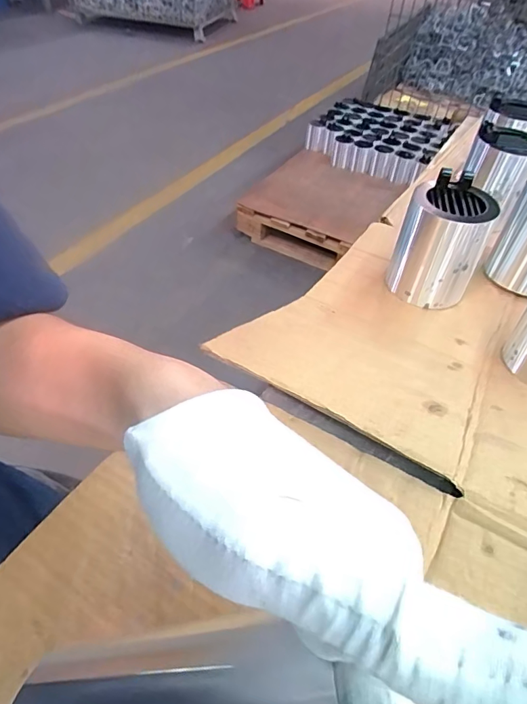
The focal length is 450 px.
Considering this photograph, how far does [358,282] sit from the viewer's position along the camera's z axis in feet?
1.80

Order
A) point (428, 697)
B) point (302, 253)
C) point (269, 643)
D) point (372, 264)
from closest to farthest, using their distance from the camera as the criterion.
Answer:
point (428, 697)
point (269, 643)
point (372, 264)
point (302, 253)

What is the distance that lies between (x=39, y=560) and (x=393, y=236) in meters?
0.55

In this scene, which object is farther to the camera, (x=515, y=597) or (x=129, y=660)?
(x=515, y=597)

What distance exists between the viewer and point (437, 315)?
51.2 centimetres

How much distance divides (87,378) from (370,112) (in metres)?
2.60

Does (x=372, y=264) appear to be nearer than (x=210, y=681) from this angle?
No

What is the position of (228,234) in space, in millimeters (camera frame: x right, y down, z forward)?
(-156, -525, 2016)

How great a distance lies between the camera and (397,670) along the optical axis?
8.9 cm

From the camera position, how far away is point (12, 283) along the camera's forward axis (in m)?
0.23

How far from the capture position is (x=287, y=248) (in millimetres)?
1888

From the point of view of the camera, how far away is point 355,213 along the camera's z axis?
1833 mm

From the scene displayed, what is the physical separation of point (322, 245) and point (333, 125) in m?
0.94

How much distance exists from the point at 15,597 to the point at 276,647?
0.556ft

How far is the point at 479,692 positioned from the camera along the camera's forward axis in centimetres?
8.2

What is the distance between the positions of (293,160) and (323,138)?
0.25m

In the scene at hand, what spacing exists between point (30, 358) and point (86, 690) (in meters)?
0.14

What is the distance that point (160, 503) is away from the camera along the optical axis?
128 mm

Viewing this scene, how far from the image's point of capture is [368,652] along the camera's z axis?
9.4cm

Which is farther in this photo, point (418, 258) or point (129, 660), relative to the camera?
point (418, 258)

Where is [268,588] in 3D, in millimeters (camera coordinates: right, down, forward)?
(1, 55, 105)

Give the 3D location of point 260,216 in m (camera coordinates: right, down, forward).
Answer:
(-0.012, -0.549, 1.835)

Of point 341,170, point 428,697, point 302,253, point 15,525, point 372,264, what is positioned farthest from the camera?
point 341,170
